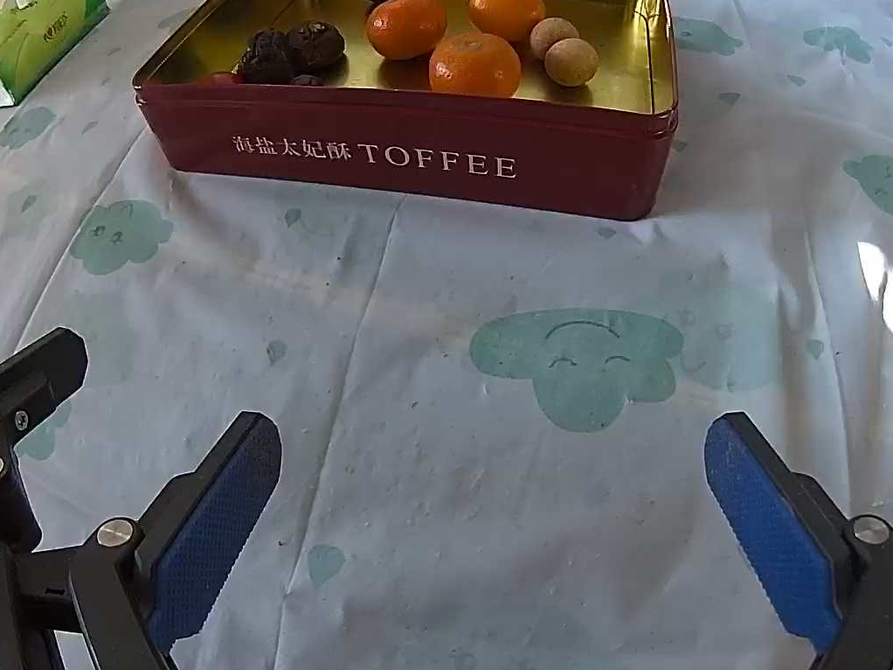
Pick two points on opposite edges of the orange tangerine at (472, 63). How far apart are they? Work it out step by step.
Actual span ~ 4.1 cm
Edges: (429, 62), (521, 66)
Span in the image = sqrt((521 - 429)**2 + (66 - 62)**2) = 92 px
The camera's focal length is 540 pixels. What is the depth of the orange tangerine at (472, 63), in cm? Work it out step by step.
Depth = focal length * actual span / span in the image = 540 * 4.1 / 92 = 24.1 cm
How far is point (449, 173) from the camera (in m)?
0.20
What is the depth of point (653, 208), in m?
0.21
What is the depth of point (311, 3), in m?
0.32
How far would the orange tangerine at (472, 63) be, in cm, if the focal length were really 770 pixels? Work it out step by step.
Depth = focal length * actual span / span in the image = 770 * 4.1 / 92 = 34.3 cm
